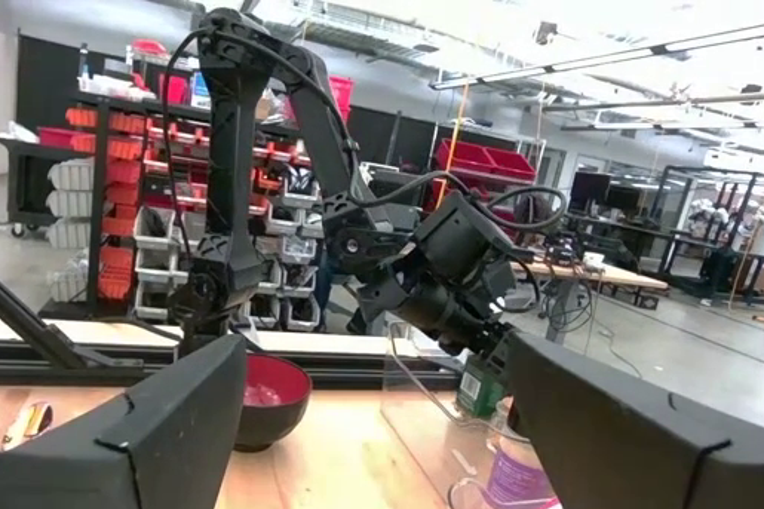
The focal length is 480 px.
Question: Compute the x-y correction (gripper frame, no approach) needed to point the gripper at the purple-labelled bottle @ (515, 478). Report lengths in centimetres. Round it. Spell it out.
Answer: Right: fourteen centimetres / down: twenty-four centimetres

Question: Going 30 centimetres along the direction the fingers point: short of the purple-labelled bottle @ (515, 478) still? Yes or no?
Answer: No

